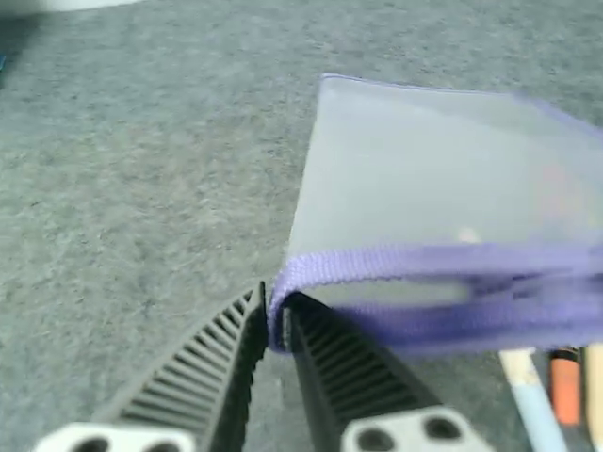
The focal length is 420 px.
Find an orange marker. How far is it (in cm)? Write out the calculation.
Position in the image: (563, 358)
Edges: (551, 386), (579, 386)
Size in the image = 579 - 551 = 28 px
True size: about 1.2 cm
Distance = focal length * true size / size in the image = 420 * 1.2 / 28 = 18.0 cm
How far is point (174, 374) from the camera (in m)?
0.09
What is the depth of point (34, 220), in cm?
25.7
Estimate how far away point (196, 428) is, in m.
0.08
